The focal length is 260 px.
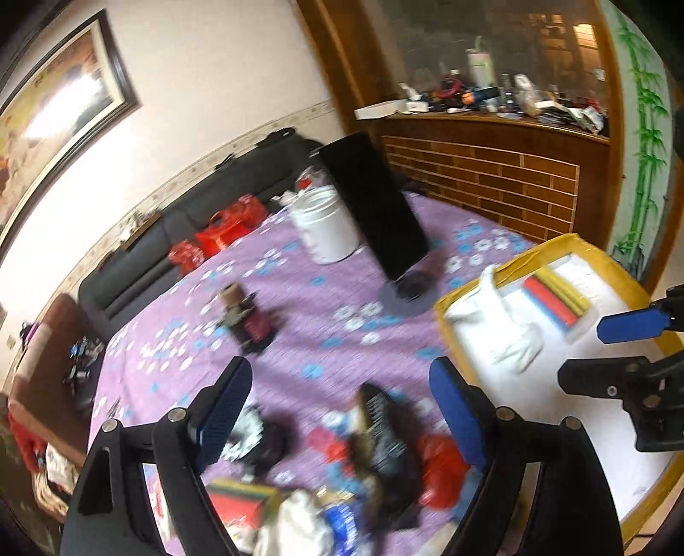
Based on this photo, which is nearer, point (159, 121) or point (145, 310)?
point (145, 310)

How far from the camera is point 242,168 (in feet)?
4.371

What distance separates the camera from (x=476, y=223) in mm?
367

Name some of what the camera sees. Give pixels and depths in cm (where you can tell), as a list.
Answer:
- framed painting (56, 111)
- small dark bottle (246, 319): 32.1 cm
- white tub (326, 226): 39.8 cm
- wooden counter (491, 162): 75.0 cm
- dark sofa (179, 223): 121.8 cm

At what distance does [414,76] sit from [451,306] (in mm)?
1311

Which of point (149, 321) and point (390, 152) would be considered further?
point (390, 152)

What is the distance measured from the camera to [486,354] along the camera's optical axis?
23.6 centimetres

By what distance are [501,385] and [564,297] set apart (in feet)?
0.408

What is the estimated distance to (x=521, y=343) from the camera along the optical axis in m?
0.196

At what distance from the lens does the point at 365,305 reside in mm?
349

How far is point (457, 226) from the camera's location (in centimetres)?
38.1

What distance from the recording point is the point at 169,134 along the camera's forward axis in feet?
3.785

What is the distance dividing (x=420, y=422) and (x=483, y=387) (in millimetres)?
70

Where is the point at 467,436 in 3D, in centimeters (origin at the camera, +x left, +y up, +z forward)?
(-4.2, -5.0, 7.1)

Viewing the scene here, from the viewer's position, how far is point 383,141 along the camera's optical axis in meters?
1.229

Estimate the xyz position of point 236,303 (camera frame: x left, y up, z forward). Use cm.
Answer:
(13.5, -2.1, 32.1)

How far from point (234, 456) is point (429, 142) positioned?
3.821 ft

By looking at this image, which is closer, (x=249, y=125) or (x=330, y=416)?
(x=330, y=416)
